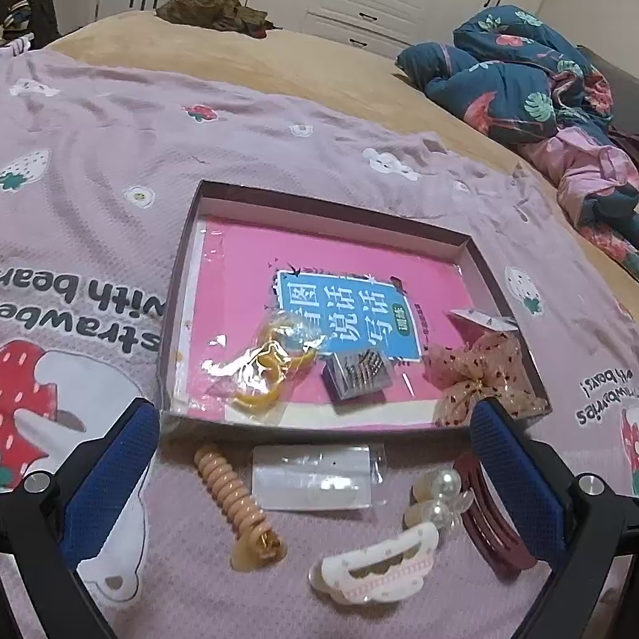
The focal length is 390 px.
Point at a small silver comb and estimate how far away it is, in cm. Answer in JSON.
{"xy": [358, 373], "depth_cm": 26.7}
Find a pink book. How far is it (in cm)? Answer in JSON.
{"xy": [238, 263], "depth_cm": 33.1}
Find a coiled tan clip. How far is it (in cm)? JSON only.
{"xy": [238, 500], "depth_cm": 18.6}
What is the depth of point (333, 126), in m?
0.588
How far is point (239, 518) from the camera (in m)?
0.179
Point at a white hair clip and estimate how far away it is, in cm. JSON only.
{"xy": [376, 572], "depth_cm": 17.1}
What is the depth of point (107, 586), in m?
0.136
